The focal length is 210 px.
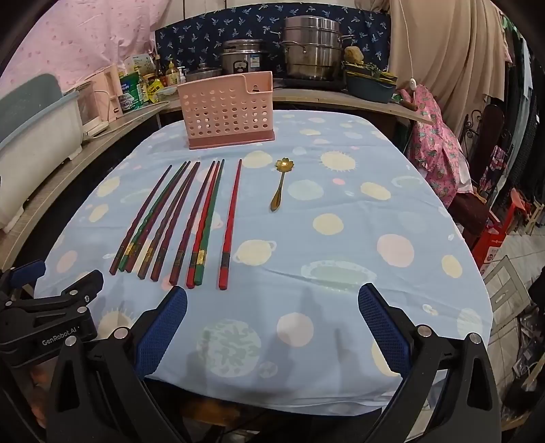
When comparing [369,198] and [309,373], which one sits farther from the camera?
[369,198]

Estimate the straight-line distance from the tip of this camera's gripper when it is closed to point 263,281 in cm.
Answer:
6.4

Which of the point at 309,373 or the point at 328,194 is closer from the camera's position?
the point at 309,373

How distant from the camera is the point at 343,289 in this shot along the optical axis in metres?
0.181

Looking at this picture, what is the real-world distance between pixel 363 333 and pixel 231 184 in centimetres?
25.4

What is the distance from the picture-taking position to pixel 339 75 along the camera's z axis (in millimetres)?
782

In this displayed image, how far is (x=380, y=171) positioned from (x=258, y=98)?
258 mm

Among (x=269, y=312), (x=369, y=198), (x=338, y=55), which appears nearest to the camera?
(x=269, y=312)

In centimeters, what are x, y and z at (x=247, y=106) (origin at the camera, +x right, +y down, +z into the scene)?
(-5.0, -23.3, 35.1)

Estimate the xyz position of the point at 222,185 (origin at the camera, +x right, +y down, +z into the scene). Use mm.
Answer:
(-75, -64, 302)

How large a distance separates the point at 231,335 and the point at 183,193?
21.9 centimetres

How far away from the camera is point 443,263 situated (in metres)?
0.187

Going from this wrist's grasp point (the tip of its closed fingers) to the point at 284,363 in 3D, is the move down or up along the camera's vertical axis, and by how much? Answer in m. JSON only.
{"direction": "down", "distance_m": 0.066}

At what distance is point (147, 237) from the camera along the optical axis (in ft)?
0.769

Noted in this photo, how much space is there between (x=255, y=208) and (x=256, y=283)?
0.105 meters

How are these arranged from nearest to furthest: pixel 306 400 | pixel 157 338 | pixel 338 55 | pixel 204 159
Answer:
pixel 157 338 → pixel 306 400 → pixel 204 159 → pixel 338 55

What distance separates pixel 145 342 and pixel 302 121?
565 mm

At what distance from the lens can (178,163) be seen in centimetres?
36.4

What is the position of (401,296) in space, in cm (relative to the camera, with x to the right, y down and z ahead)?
(12.2, 6.5, 16.8)

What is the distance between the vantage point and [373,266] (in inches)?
7.70

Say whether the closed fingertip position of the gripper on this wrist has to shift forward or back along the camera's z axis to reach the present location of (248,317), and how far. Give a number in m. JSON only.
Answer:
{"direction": "forward", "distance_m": 0.038}

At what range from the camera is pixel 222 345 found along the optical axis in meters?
0.148

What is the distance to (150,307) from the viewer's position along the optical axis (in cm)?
17.0

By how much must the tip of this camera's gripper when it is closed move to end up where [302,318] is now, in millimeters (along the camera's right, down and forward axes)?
(23, 38, 35)

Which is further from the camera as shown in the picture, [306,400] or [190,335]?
[190,335]

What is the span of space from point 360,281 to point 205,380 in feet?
0.533

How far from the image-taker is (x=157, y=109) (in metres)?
0.571
